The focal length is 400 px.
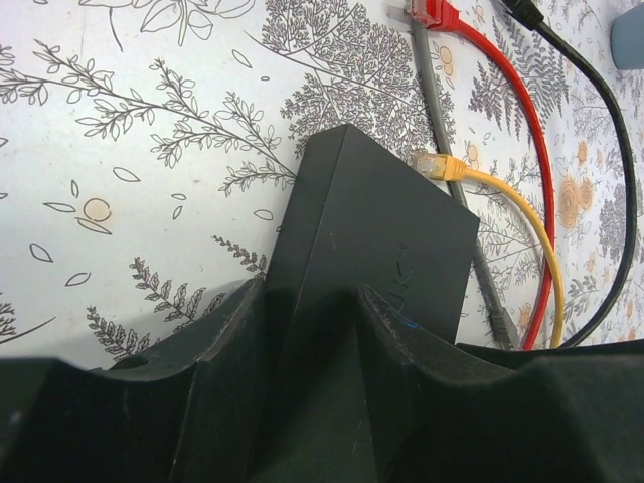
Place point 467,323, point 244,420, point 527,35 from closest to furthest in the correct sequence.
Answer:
1. point 244,420
2. point 467,323
3. point 527,35

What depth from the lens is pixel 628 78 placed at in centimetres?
42.9

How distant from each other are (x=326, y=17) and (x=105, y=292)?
0.144 m

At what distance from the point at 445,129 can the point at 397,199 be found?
0.264 feet

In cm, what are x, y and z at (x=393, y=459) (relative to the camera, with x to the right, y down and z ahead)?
(1.6, 4.4, 8.0)

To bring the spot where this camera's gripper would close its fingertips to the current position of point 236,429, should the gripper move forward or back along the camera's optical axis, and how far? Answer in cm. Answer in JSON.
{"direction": "back", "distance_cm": 5.8}

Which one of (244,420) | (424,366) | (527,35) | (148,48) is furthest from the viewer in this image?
(527,35)

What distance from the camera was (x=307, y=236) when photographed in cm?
14.3

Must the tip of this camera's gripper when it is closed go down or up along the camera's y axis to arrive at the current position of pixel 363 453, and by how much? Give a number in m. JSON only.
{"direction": "down", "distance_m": 0.065}

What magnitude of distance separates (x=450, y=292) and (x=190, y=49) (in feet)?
0.490

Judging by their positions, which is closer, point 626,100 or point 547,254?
point 547,254

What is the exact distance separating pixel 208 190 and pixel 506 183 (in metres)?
0.199

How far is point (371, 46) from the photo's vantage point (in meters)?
0.190

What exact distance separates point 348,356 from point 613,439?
0.405 feet

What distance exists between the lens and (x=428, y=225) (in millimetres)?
176

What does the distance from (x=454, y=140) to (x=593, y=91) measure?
24.0cm

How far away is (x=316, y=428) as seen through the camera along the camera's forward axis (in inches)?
5.67

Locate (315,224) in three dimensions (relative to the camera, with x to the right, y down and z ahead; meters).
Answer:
(0.000, -0.007, 0.142)

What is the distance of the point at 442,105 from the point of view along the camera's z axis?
22.5cm

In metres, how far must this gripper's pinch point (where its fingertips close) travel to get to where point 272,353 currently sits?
0.027

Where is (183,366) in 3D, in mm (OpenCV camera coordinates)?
(-23, 21, 69)

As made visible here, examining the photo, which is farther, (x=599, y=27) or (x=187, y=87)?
(x=599, y=27)

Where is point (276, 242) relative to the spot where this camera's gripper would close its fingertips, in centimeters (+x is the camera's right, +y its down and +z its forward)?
(-1.4, -1.9, 0.7)

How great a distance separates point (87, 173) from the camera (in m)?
0.118

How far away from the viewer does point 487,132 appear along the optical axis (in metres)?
0.255

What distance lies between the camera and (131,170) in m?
0.126
